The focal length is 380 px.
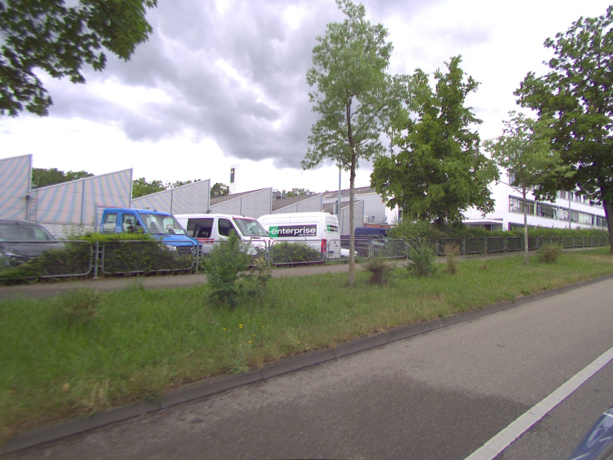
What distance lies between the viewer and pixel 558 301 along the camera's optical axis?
26.4 ft

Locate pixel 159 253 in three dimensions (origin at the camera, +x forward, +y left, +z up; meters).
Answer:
(10.25, 3.94, -0.61)

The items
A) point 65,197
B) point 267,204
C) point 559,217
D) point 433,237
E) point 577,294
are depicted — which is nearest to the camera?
point 577,294

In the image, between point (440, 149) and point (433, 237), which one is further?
point (440, 149)

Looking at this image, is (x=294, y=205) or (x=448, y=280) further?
(x=294, y=205)

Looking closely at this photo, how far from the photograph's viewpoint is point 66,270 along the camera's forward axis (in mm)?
9116

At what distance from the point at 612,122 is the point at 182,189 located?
40243 millimetres

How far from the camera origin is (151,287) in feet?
26.9

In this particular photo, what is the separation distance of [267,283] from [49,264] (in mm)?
5225

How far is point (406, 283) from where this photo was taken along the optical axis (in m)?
8.26

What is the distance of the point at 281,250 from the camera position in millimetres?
13087

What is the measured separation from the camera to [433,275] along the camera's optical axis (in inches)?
365

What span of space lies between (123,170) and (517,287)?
4213 centimetres

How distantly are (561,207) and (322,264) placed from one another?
2565 inches

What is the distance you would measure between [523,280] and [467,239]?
38.8ft

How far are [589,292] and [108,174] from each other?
42.9m

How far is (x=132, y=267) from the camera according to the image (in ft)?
32.5

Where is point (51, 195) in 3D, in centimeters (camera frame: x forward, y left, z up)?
(3790, 2520, 328)

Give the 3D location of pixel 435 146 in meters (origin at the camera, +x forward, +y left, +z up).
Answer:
(20.89, -7.13, 4.46)

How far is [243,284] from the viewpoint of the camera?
24.8ft

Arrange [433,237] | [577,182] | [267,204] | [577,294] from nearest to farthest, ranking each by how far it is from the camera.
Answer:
[577,294], [433,237], [577,182], [267,204]

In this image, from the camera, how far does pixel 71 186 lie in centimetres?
3890

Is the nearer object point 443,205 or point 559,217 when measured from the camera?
point 443,205
